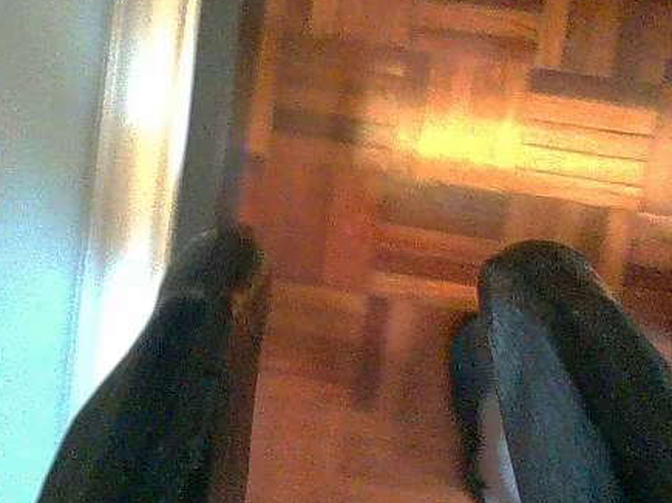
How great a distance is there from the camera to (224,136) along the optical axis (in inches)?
21.64

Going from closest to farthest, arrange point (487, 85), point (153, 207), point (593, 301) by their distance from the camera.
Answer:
point (593, 301)
point (153, 207)
point (487, 85)

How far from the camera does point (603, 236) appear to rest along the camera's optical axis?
62.6 cm

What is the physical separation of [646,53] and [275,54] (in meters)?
0.363

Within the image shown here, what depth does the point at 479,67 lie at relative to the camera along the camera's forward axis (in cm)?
62.0

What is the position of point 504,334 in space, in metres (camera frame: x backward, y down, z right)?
(-0.095, 0.012, 0.025)

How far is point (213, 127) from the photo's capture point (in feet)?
1.823

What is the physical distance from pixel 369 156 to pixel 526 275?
555 millimetres

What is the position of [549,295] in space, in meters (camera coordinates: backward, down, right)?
(-0.084, 0.006, 0.028)

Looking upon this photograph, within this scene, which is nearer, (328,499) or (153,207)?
(153,207)

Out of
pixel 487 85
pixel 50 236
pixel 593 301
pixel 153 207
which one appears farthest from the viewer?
pixel 487 85

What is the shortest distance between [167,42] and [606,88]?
41.6cm

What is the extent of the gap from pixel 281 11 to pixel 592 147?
33.7 centimetres

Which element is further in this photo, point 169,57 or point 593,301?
point 169,57

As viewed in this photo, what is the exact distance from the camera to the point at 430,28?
0.620 meters

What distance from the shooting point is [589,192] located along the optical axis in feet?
2.046

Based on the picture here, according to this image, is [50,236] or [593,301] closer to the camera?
[593,301]

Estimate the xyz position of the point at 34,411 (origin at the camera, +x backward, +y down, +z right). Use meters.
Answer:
(-0.490, 0.125, -0.235)

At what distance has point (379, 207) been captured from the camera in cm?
64.0

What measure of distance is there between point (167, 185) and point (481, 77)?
32.2 centimetres

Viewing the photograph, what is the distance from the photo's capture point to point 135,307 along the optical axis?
554 millimetres

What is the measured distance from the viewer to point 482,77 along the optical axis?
0.621 metres

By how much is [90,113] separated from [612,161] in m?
0.483
